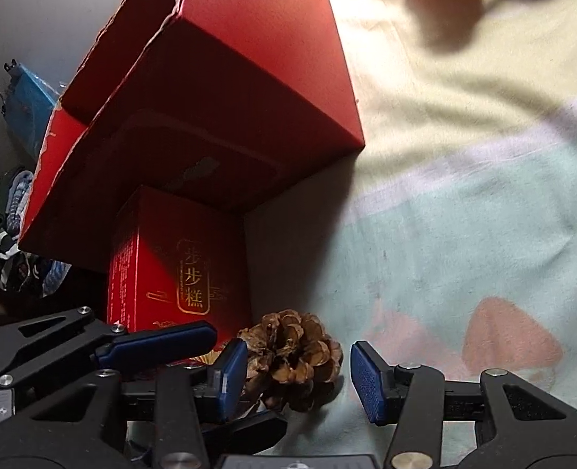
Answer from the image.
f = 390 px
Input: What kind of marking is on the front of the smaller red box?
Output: It has gold Chinese characters inside a gold outlined frame.
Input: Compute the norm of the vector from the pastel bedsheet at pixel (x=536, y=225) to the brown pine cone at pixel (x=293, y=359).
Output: About 124 mm, straight-line.
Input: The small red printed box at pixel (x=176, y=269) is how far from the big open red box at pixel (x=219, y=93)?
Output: It's about 103 mm.
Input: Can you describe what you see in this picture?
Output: A black and blue gripper is positioned around a brown pine cone on a pastel cloth, next to a small red box with gold writing and a larger open red box.
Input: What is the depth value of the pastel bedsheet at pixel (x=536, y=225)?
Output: Around 140 mm.
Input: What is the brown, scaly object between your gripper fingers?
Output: A pine cone
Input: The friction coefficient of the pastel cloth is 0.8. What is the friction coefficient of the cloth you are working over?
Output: The cloth's friction coefficient is 0.8.
